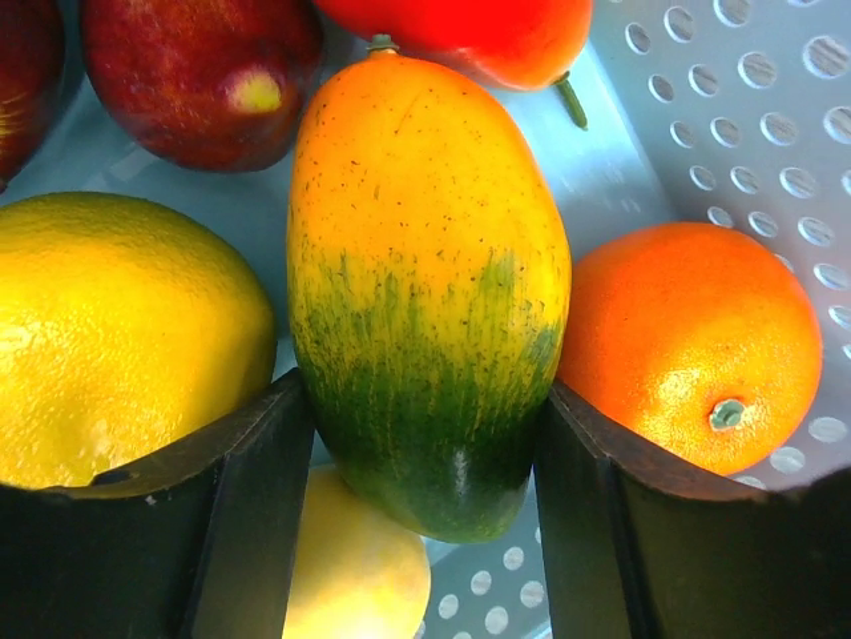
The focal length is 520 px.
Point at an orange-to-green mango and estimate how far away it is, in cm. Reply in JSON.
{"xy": [426, 265], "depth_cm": 9.4}
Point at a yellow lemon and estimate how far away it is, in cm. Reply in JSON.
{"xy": [121, 334], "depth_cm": 10.0}
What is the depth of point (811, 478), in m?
0.143
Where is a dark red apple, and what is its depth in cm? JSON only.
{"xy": [201, 73], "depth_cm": 10.3}
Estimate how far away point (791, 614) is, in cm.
4.6
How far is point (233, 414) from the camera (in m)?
0.106
